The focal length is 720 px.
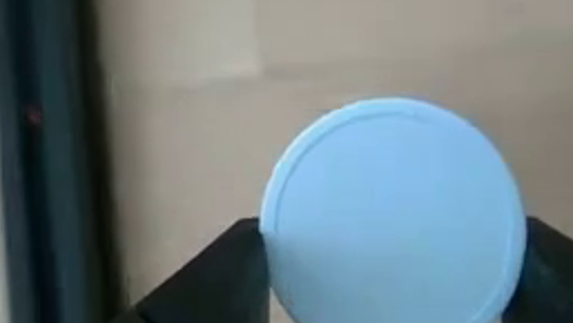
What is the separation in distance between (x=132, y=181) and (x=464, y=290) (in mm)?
100

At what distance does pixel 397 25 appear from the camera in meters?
0.16

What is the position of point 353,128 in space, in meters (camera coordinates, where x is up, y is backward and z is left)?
(0.004, -0.092, -0.009)

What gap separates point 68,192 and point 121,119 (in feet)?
0.08

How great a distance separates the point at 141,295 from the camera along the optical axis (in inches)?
6.65

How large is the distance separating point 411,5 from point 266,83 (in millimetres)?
37

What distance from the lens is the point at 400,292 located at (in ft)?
0.30

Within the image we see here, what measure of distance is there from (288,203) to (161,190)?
0.264ft

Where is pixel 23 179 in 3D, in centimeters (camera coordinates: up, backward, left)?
(-0.4, -15.4, 5.6)

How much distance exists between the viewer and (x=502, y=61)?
0.15 meters

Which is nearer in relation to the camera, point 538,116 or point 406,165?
point 406,165

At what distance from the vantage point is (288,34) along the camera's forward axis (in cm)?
16.4

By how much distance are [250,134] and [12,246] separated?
0.06m

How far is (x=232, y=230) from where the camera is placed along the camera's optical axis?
9.9cm

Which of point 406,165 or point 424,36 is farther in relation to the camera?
point 424,36

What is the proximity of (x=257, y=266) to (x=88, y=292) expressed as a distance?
77 mm

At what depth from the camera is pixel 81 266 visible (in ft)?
0.50

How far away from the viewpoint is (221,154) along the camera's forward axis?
166 millimetres

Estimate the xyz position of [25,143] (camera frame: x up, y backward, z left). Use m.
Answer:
(0.004, -0.155, 0.056)

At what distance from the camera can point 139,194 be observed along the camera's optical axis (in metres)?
0.17
